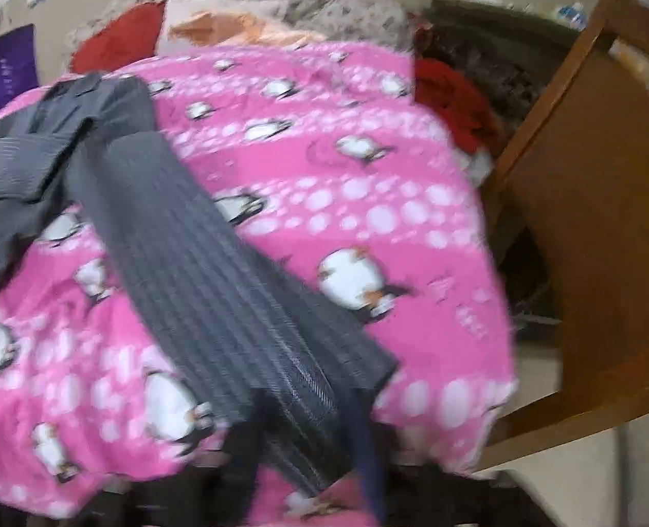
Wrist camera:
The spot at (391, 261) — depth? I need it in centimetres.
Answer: 17.5cm
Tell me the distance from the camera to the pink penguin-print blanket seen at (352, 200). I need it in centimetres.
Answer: 20.8cm
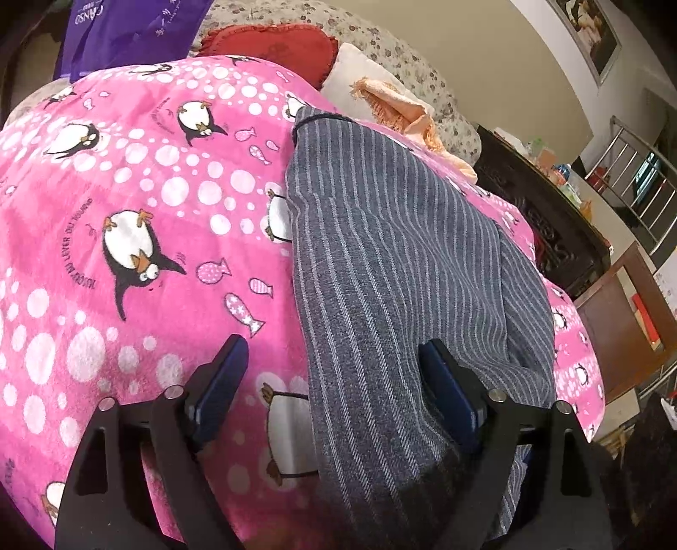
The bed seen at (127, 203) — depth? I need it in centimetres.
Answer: 10.7cm
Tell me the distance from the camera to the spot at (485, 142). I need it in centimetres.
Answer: 110.1cm
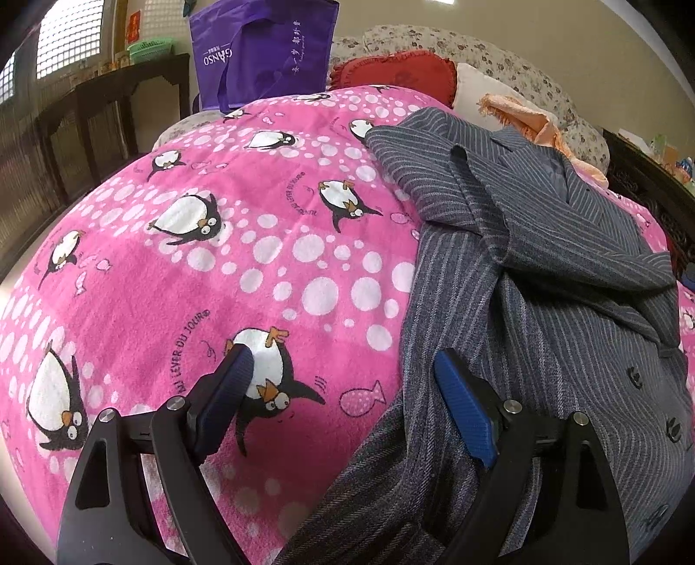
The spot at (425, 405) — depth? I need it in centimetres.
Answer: 9.4cm
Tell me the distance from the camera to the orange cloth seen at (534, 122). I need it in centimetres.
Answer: 50.7cm
